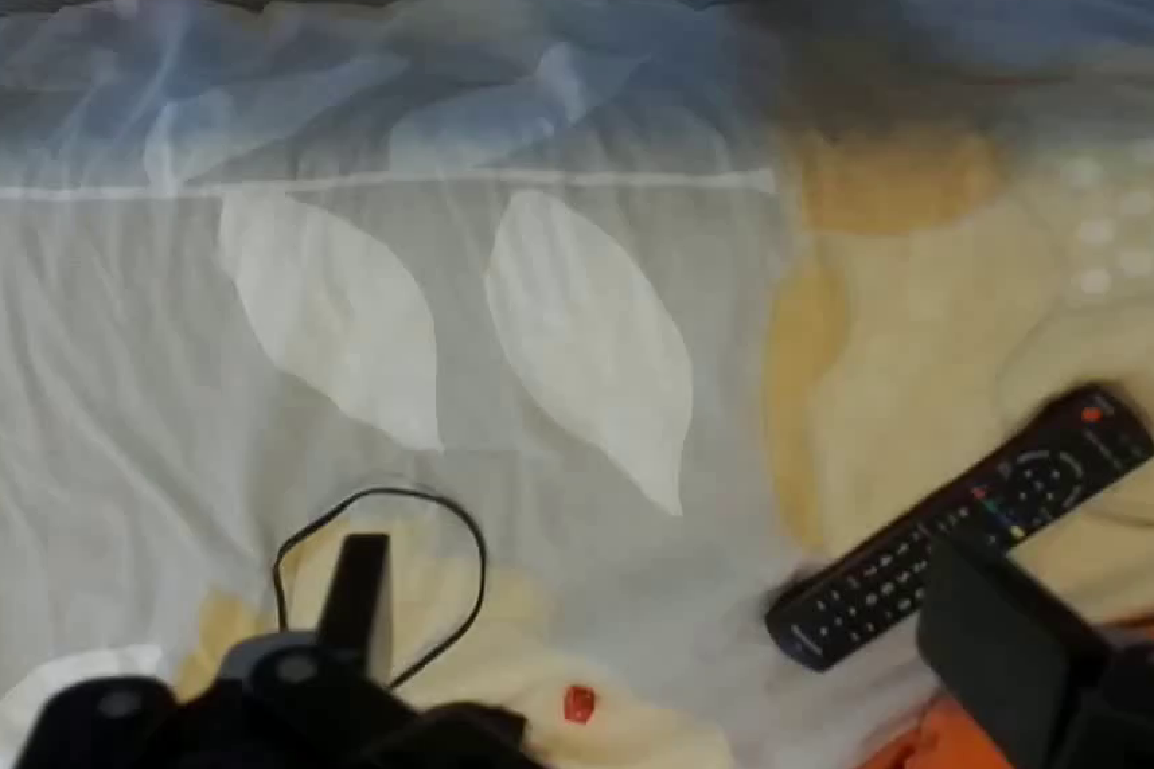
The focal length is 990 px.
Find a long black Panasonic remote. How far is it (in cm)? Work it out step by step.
Location: (1082, 442)
Edge pixels: (779, 644), (1131, 409)
Size in pixels = √((1131 − 779)² + (644 − 409)²) = 423 px
True size ≈ 21.0 cm
Depth = focal length × true size ÷ size in pixels = 990 × 21.0 ÷ 423 = 49.1 cm
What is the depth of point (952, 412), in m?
0.50
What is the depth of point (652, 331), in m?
0.52
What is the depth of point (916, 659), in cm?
56.4
